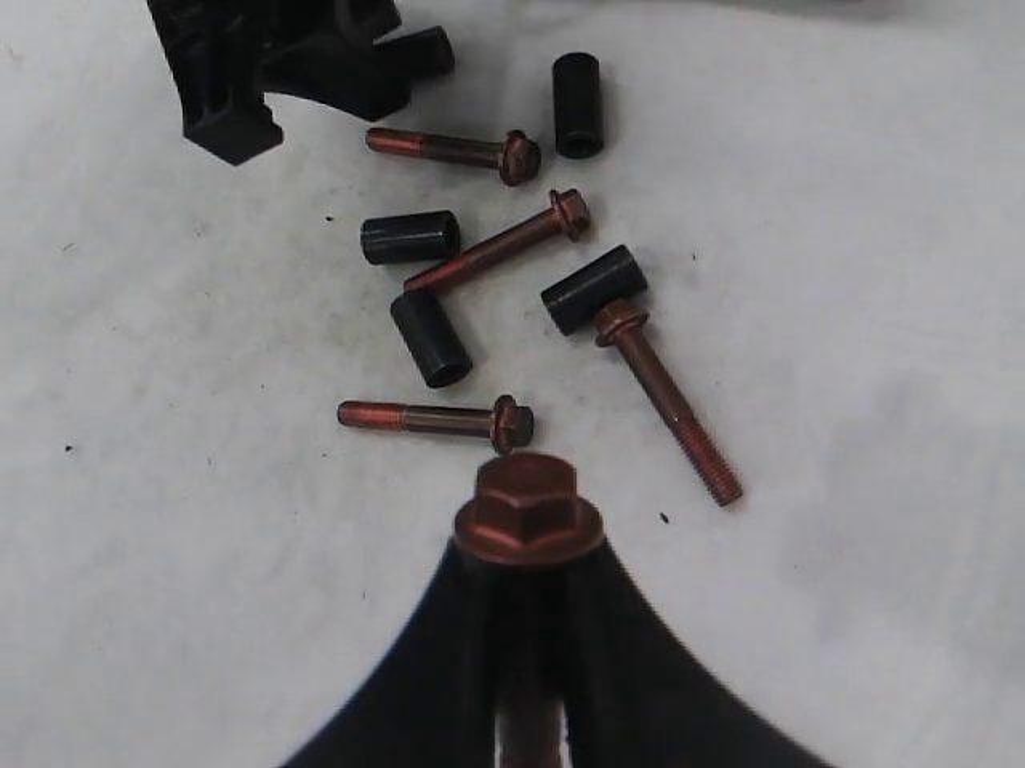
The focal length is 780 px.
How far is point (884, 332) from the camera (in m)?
0.25
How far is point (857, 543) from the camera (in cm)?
23.7
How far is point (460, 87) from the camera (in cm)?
31.7
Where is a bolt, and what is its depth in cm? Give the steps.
Location: (527, 512)
Endpoints: (462, 510), (596, 510)
Size in the image = 596 - 462 = 134 px
True size ≈ 1.8 cm
Distance from the camera = focal length · true size / size in the image = 780 · 1.8 / 134 = 10.5 cm
